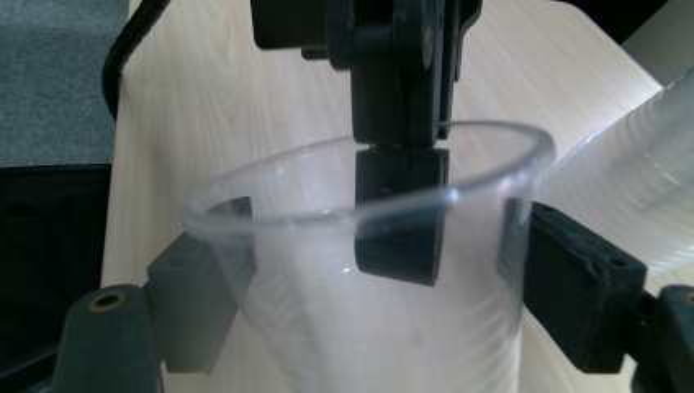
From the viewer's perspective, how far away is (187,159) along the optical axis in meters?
0.225

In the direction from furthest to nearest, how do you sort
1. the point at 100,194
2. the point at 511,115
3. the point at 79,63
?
the point at 79,63, the point at 511,115, the point at 100,194

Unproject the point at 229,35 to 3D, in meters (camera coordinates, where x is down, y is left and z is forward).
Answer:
(-0.140, 0.101, 0.308)

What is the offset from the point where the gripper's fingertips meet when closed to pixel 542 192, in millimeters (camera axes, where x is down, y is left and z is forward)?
(-9, -97, 78)

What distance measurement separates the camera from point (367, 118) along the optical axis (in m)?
0.082

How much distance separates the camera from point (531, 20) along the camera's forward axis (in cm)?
47.7

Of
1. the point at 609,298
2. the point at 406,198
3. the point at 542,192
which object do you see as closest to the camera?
the point at 609,298

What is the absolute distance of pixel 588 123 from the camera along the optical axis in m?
0.359

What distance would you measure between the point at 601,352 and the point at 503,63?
388 mm

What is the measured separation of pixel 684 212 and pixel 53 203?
1.265 ft

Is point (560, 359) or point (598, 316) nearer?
point (598, 316)

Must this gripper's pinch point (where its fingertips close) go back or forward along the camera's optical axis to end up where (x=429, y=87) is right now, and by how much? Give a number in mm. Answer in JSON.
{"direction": "back", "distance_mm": 33}

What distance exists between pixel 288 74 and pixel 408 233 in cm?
23.7

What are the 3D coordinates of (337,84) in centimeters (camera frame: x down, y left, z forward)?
(-9.5, 0.7, 30.3)

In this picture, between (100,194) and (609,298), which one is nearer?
(609,298)

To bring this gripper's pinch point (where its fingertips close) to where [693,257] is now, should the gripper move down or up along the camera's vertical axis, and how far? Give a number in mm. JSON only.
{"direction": "down", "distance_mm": 20}

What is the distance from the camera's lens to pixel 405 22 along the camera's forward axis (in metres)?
0.065

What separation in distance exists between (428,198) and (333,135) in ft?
0.605

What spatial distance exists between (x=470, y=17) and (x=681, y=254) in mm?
140

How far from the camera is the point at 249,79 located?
0.281 metres

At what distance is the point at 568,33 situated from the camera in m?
0.480

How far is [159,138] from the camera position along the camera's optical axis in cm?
23.0

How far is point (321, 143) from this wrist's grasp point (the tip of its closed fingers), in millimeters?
139

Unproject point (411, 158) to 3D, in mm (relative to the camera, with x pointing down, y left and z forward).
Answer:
(-10, -17, 91)

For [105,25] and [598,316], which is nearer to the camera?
[598,316]

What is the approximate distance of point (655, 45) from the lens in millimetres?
1399

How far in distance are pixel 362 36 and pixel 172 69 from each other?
25.1 centimetres
